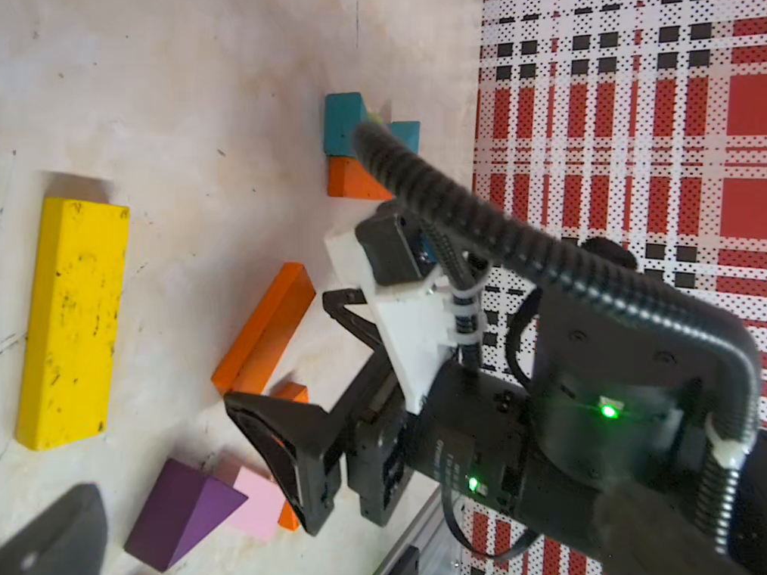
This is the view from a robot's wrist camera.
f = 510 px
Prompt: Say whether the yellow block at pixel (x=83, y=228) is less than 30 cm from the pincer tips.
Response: yes

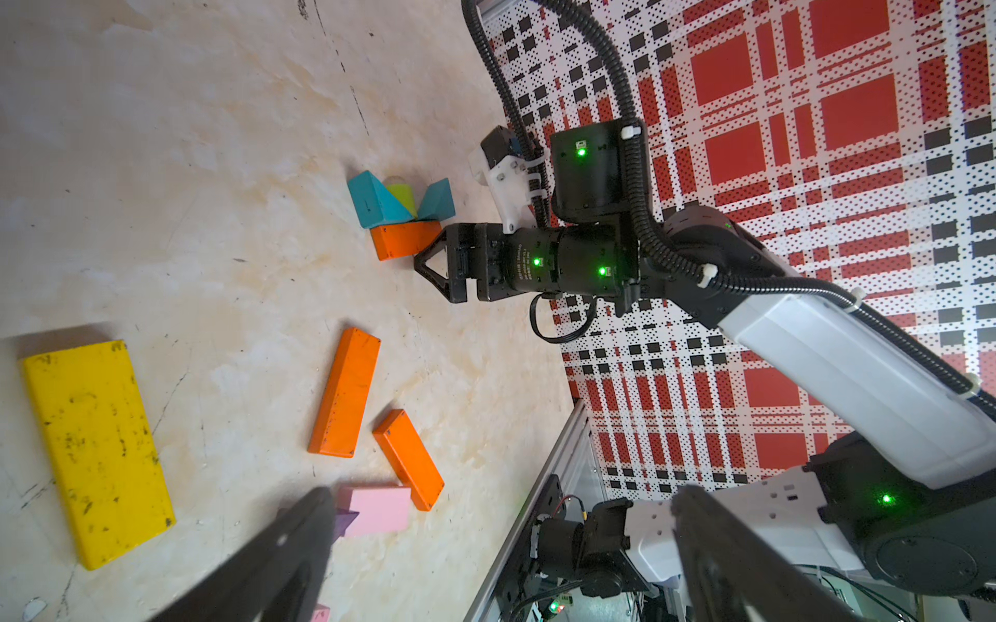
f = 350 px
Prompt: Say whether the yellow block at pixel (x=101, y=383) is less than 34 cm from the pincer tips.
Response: yes

